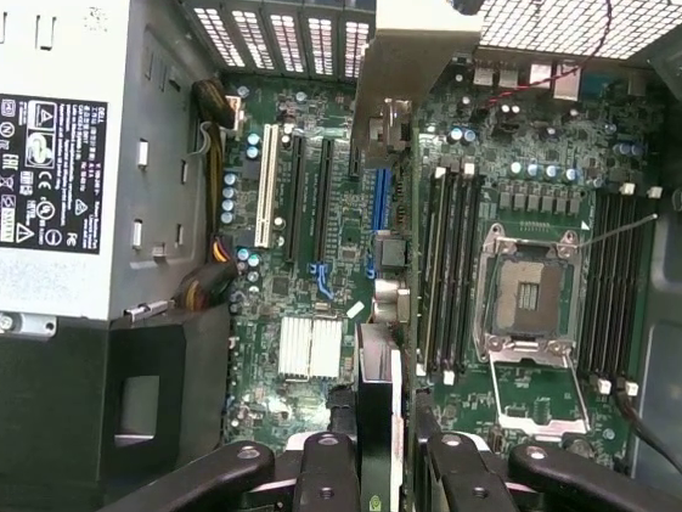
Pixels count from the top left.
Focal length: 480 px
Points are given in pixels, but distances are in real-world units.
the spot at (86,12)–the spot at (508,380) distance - 34 cm.
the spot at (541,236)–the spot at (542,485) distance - 28 cm.
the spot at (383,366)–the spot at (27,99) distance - 19 cm.
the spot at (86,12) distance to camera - 20 cm.
